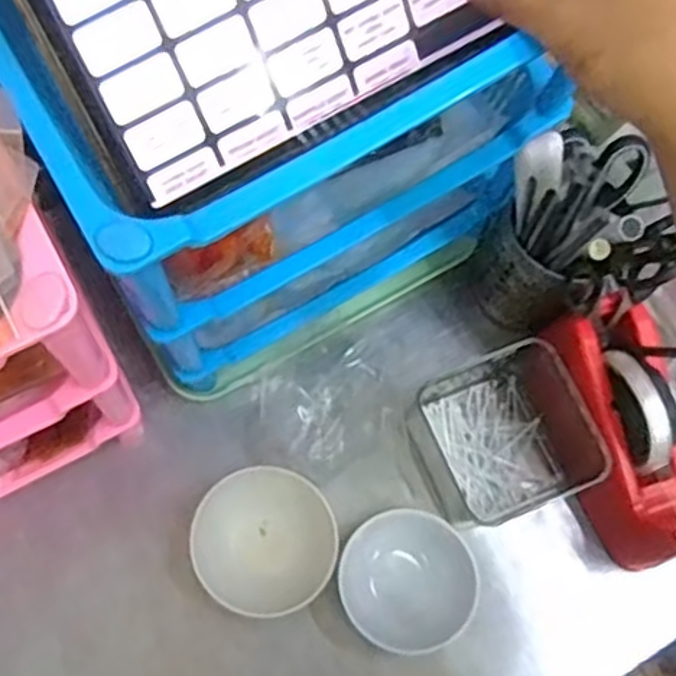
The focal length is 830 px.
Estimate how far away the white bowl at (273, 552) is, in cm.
64.0
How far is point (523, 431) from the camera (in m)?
0.617
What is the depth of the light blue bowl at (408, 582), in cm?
62.9
